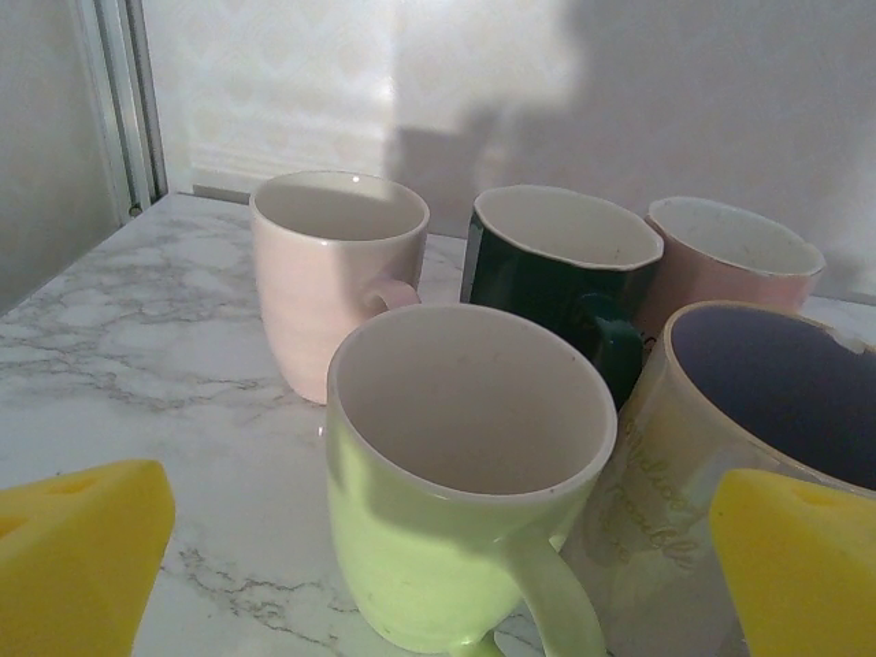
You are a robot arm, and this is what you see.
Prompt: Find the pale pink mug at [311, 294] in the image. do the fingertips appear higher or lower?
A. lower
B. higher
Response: A.

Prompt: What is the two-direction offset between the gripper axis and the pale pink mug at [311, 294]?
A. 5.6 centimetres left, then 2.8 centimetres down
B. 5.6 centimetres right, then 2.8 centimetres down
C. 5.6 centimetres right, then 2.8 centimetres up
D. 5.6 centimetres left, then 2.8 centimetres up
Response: A.

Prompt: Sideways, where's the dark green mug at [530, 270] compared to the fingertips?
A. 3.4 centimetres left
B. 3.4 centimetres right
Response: B.

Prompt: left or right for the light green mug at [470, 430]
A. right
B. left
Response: A.

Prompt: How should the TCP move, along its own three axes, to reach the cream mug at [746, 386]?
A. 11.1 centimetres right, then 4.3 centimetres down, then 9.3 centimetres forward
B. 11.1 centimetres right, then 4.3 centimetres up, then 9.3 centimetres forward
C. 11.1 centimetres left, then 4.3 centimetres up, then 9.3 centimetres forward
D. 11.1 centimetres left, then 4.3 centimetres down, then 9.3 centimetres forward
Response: A.

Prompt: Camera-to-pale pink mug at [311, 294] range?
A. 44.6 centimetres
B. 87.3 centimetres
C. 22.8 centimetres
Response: C.

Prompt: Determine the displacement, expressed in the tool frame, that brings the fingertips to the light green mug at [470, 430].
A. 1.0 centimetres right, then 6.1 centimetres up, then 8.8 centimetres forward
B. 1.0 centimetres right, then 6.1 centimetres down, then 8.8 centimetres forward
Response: B.

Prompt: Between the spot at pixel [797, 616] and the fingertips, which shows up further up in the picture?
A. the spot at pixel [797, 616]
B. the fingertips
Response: B.

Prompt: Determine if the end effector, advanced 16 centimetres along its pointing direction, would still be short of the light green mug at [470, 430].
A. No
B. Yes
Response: A.

